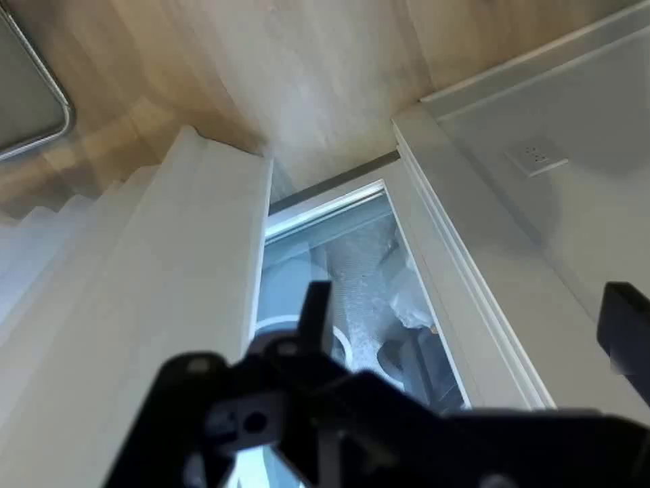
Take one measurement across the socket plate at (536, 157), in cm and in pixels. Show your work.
Physical span ≈ 7.5 cm
Edges: (515, 163), (556, 147)
Span in the image = sqrt((556 - 515)^2 + (163 - 147)^2) = 44 px
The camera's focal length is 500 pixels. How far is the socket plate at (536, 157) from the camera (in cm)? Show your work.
Distance from the camera = focal length * physical span / span in the image = 500 * 7.5 / 44 = 85.2 cm
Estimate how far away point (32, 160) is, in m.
1.18
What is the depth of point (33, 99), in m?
1.10
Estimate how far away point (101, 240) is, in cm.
77.0
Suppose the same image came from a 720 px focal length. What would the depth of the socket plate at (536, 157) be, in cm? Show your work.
Distance from the camera = focal length * physical span / span in the image = 720 * 7.5 / 44 = 122.7 cm
